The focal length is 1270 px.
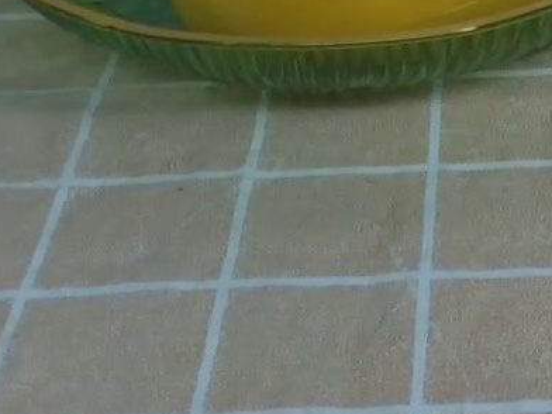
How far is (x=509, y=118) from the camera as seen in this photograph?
1.150 feet

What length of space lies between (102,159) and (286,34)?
62mm

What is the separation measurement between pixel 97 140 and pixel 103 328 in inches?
2.84

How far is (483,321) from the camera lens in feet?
0.977

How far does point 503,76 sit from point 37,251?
137 millimetres

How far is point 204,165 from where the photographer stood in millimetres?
354

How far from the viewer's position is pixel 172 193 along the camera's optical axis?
34.7cm

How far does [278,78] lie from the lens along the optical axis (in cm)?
35.3

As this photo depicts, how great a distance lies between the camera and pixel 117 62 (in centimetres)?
39.4

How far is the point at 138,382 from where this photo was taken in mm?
302

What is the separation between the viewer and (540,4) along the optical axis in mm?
331

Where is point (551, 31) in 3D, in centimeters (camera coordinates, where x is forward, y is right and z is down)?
(34.4, 7.5, -4.8)

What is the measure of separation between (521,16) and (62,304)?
0.137 meters

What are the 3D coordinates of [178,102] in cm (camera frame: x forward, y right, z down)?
(37.6, -2.8, -3.0)

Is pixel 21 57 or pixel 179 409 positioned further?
pixel 21 57

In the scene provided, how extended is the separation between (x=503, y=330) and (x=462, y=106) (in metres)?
0.084

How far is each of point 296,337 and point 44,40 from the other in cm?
15.3

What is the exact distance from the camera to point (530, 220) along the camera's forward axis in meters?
0.320

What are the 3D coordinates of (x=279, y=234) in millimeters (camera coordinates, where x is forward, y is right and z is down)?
(329, 1, 7)
